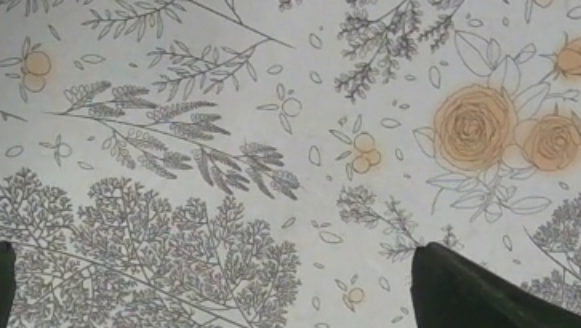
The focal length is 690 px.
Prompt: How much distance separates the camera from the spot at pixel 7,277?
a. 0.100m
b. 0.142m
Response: b

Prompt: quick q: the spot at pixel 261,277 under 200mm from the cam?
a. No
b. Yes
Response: a

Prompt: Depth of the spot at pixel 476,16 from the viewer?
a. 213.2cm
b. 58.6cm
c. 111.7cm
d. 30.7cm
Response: d

